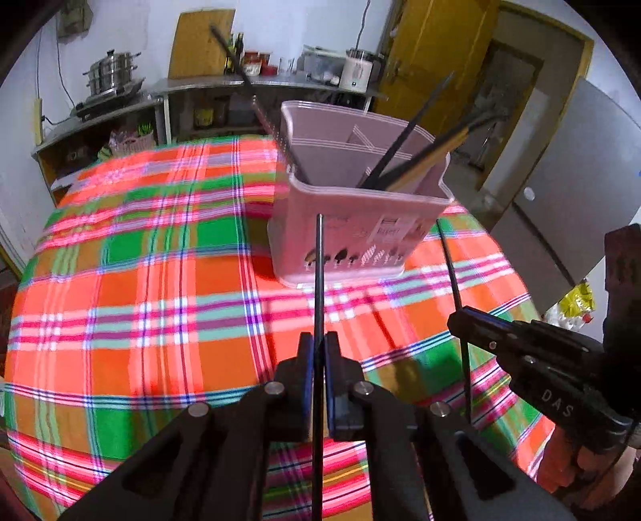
Can you measure point x=440, y=286 to point x=503, y=130, in cm?
=> 410.1
Could you check if point x=503, y=130 is closer to the camera than 100 centimeters?
=> No
What's the additional depth of point x=403, y=91 compared with point x=507, y=226, in cm?
=> 25.3
depth from camera for point x=394, y=410
Measure in cm.
=> 6.8
distance point x=115, y=174 and point x=394, y=410
Measure in cm.
=> 48.7
